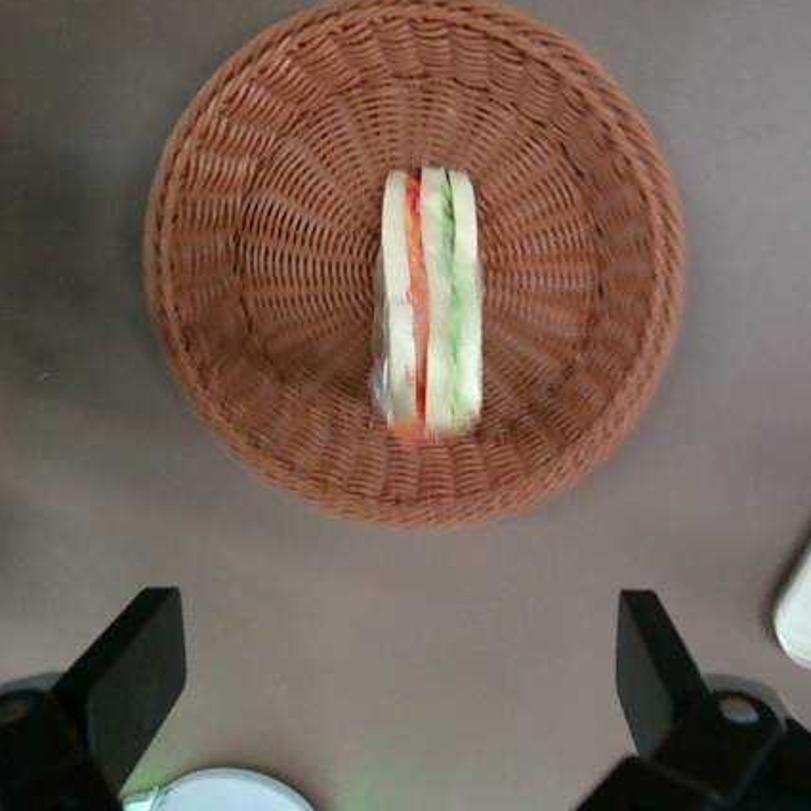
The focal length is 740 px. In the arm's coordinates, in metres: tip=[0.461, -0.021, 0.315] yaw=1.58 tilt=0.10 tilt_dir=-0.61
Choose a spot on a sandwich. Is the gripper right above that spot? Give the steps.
Sandwich: pixel (428, 325)
Where the gripper would land: (456, 372)
Error right in the picture ≈ -0.015 m
Error up in the picture ≈ 0.020 m
Picture right, in the arm's axes = (cos(yaw), sin(yaw)) = (cos(1.58), sin(1.58)) = (-0.009, 1.000)
Picture up, in the arm's axes = (-sin(yaw), cos(yaw)) = (-1.000, -0.009)
Move = error right · picture right + error up · picture up = -0.015 · (-0.009, 1.000) + 0.020 · (-1.000, -0.009) = (-0.020, -0.015) m
New position = tip + move = (0.461, -0.021) + (-0.020, -0.015) = (0.441, -0.036) m
Distance to move = √((-0.020)² + (-0.015)²) = 0.025 m
Lined up (within 0.02 m)? 0.025 ≥ 0.02, so no
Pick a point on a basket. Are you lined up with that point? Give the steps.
Basket: pixel (588, 144)
Where the gripper would land: (456, 372)
Error right in the picture ≈ 0.068 m
Error up in the picture ≈ 0.107 m
Picture right, in the arm's axes = (cos(yaw), sin(yaw)) = (cos(1.58), sin(1.58)) = (-0.009, 1.000)
Picture up, in the arm's axes = (-sin(yaw), cos(yaw)) = (-1.000, -0.009)
Move = error right · picture right + error up · picture up = 0.068 · (-0.009, 1.000) + 0.107 · (-1.000, -0.009) = (-0.108, 0.067) m
New position = tip + move = (0.461, -0.021) + (-0.108, 0.067) = (0.353, 0.046) m
Distance to move = √((-0.108)² + 0.067²) = 0.127 m
Lined up (within 0.02 m)? 0.127 ≥ 0.02, so no
